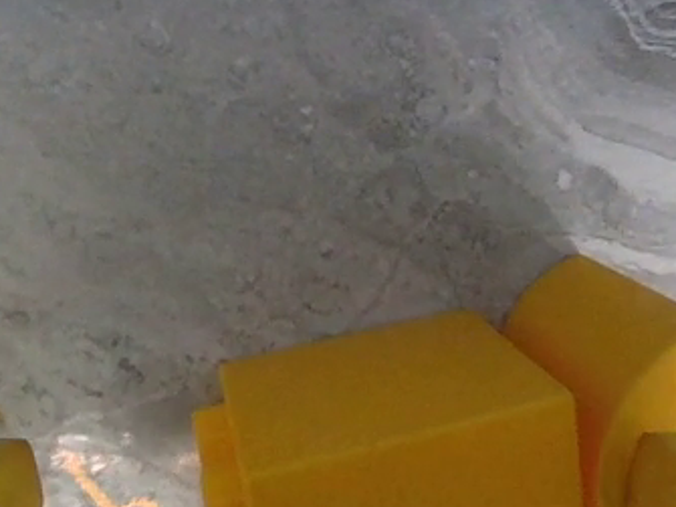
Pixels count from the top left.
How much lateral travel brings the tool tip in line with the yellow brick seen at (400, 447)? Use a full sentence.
Seen from the wrist camera, the yellow brick seen at (400, 447) is offset from the fingertips by 8 mm right.
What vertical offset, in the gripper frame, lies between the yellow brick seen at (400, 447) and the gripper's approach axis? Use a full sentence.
On the wrist cam picture, the yellow brick seen at (400, 447) is away from where the fingers aim, vertically, by 8 mm up.
